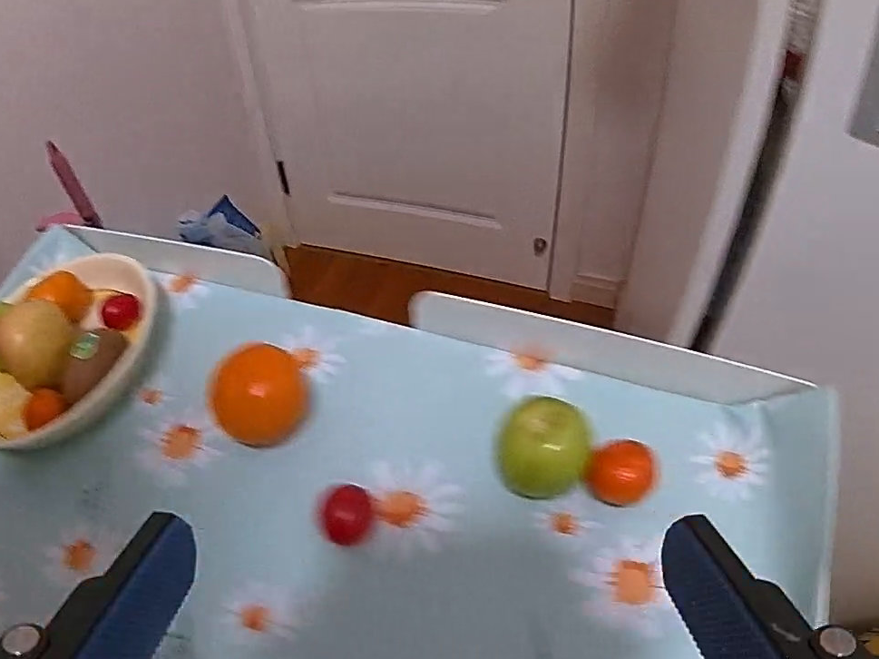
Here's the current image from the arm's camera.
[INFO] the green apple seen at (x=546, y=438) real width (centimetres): 5
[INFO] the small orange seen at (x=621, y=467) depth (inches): 11
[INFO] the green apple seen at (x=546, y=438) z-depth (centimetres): 27
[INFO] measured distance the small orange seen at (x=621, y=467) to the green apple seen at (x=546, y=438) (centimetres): 5
